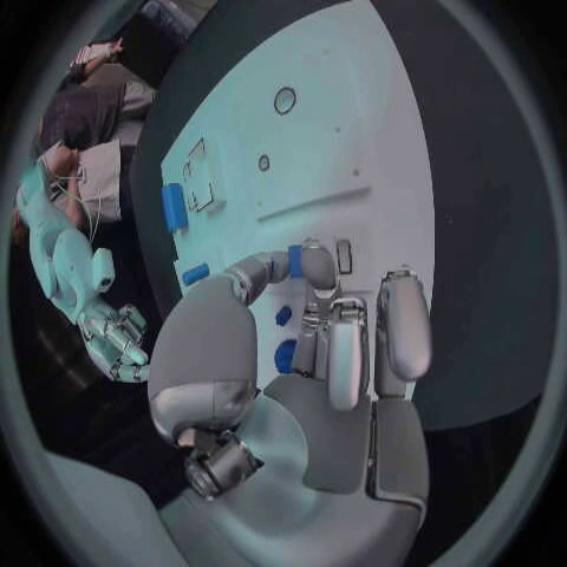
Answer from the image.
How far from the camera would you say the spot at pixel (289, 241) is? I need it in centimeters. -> 14.9
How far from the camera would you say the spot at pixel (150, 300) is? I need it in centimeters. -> 47.0
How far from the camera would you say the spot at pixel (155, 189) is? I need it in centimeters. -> 27.8
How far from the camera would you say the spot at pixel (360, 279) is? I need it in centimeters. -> 12.3
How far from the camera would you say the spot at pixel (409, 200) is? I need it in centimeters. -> 9.2
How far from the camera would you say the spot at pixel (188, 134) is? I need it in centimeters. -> 17.9
